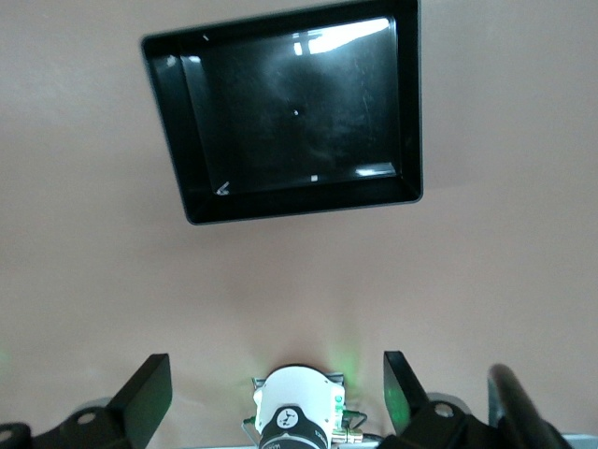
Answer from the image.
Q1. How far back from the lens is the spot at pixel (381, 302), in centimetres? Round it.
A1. 65 cm

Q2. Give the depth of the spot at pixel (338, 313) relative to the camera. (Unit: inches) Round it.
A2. 26 in

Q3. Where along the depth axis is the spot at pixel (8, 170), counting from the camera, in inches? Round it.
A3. 24 in

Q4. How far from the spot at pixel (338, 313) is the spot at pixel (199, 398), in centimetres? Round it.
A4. 38 cm

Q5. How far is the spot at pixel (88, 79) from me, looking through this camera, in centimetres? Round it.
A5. 54 cm

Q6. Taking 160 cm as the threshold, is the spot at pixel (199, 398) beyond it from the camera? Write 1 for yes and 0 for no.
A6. 0

